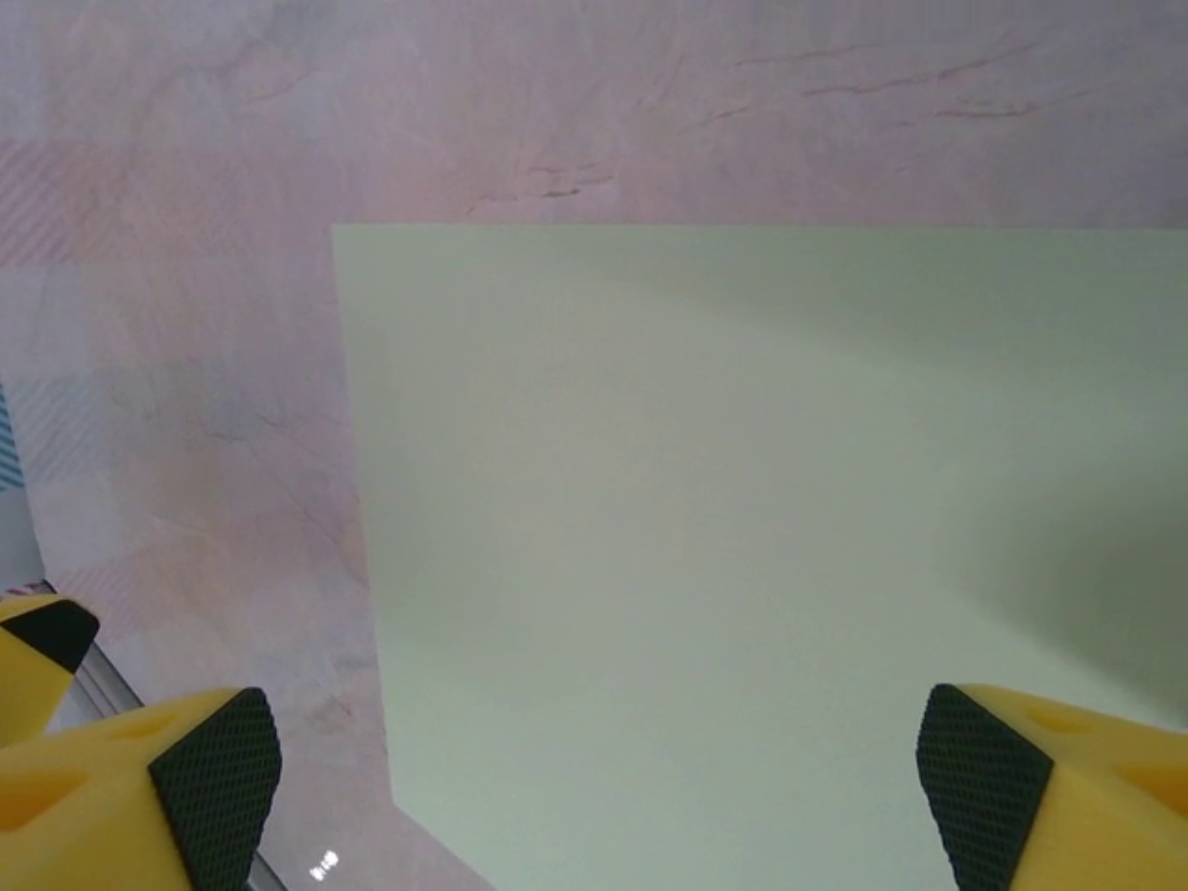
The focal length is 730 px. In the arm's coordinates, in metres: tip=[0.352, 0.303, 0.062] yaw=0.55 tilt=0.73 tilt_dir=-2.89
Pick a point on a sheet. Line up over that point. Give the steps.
Sheet: at (743, 520)
Where the gripper would land: (773, 592)
Error right in the picture ≈ -0.006 m
Error up in the picture ≈ 0.012 m
Picture right, in the arm's axes = (cos(yaw), sin(yaw)) = (cos(0.55), sin(0.55)) = (0.853, 0.523)
Picture up, in the arm's axes = (-sin(yaw), cos(yaw)) = (-0.523, 0.853)
Move = error right × picture right + error up × picture up = -0.006 × (0.853, 0.523) + 0.012 × (-0.523, 0.853) = (-0.011, 0.007) m
Goal = tip + move = (0.352, 0.303) + (-0.011, 0.007) = (0.341, 0.310) m
Distance to move = √((-0.011)² + 0.007²) = 0.013 m
Lined up before the move (within 0.02 m)? 0.013 < 0.02, so yes
